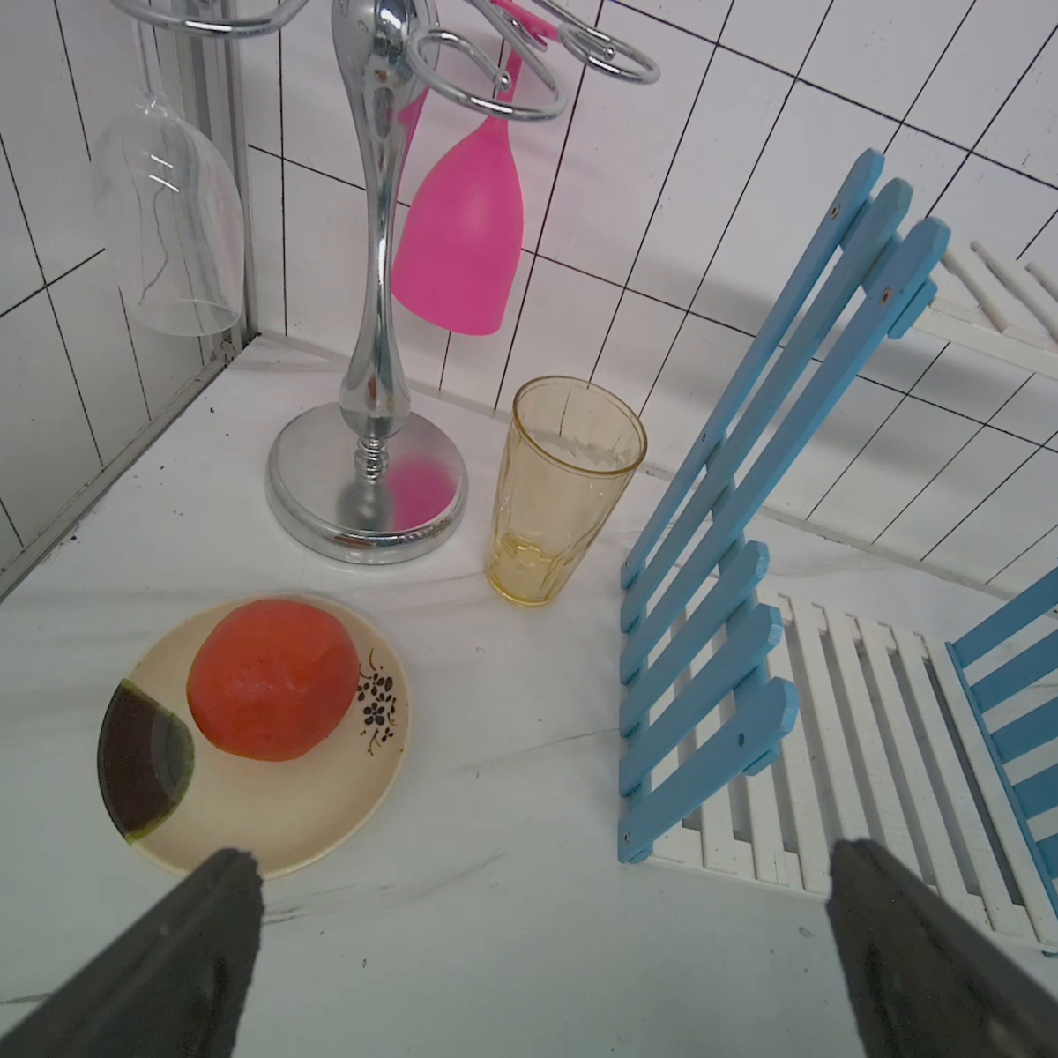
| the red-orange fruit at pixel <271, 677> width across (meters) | 0.076 |
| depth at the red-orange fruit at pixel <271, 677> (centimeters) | 28.1 |
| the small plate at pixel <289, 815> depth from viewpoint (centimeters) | 30.2 |
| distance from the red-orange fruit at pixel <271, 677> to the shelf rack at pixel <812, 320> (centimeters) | 29.8 |
